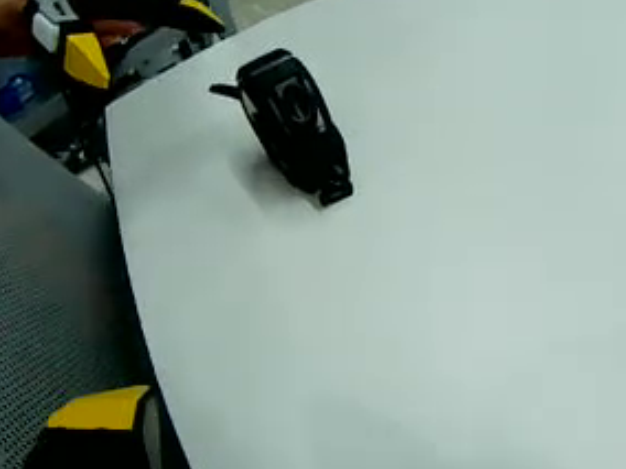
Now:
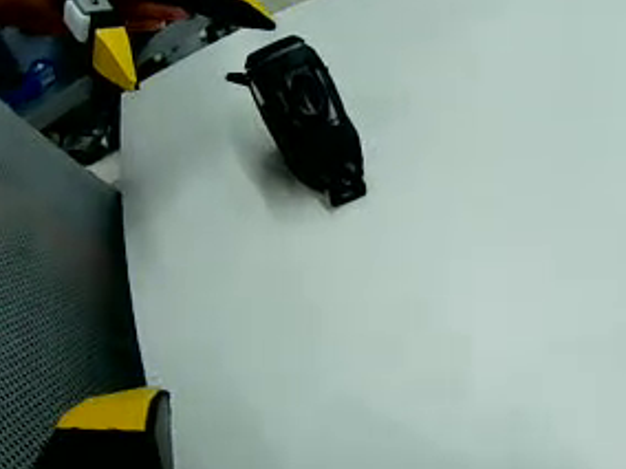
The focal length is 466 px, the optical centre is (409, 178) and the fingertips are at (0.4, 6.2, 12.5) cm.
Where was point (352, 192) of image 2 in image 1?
[340, 192]
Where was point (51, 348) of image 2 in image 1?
[58, 351]
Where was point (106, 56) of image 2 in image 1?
[79, 59]
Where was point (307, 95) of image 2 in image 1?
[297, 104]
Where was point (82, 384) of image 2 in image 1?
[92, 384]
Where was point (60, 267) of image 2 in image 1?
[61, 273]
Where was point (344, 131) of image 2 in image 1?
[331, 136]
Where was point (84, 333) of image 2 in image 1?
[90, 336]
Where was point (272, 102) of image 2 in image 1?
[264, 112]
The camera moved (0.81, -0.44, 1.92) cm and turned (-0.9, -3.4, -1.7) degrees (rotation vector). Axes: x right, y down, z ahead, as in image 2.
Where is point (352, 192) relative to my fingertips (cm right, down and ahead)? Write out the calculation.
Match in image 1: (340, 192)
Lens distortion: small
Without the rotation = (340, 192) rotated by (0.9, 3.4, 1.7) degrees = (368, 183)
Shift in x = 368 - 352 = 16 px
Pixels from centre = 368 - 409 = -41 px
Depth = (focal length * move right - pixels from centre * move ahead) / shift = (466 * 0.81 - (-41) * 1.92) / 16 = (377.46 - (-78.72)) / 16 = 456.18 / 16 = 28.5 cm
Right of the camera = (x - centre x) * depth / focal length = (352 - 409) * 28.5 / 466 = -3.5 cm
Down from the camera = (y - centre y) * depth / focal length = (192 - 178) * 28.5 / 466 = 0.9 cm
Offset = (right, down, depth) - fingertips = (-3.5, 0.9, 28.5) - (0.4, 6.2, 12.5) = (-3.9, -5.3, 16.0) cm
Would the fingertips close on that exact spot? no
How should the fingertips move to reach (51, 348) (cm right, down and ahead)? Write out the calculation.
Match in image 1: (58, 351)
Lens distortion: too large to triangulate
Estimated depth ≈ 17.8 cm
Right of the camera ≈ -18.6 cm
Down from the camera ≈ 8.9 cm
Offset = (right, down, depth) - fingertips = (-18.6, 8.9, 17.8) - (0.4, 6.2, 12.5) = (-19.0, 2.7, 5.3) cm
Would the fingertips close on that exact spot? no
